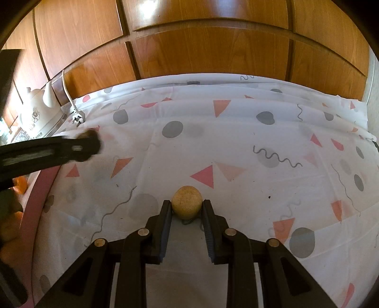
The breadth of the small tan fruit @ x=187, y=205 is about 1.0 inches.
